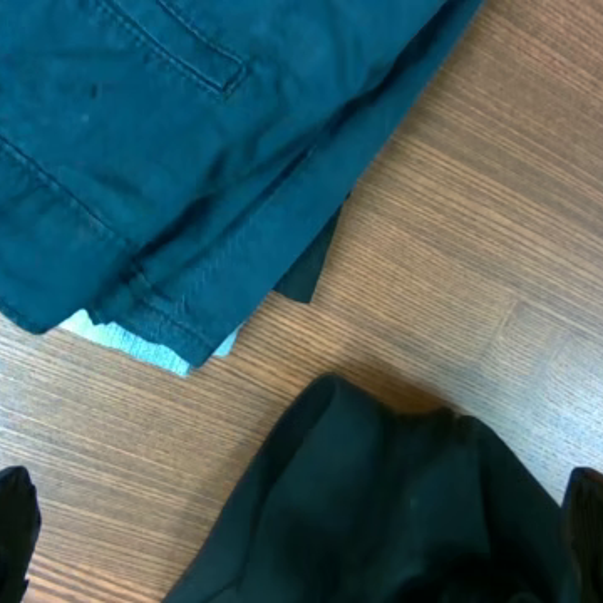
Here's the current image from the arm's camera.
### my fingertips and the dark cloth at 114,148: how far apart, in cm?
11.7 centimetres in a straight line.

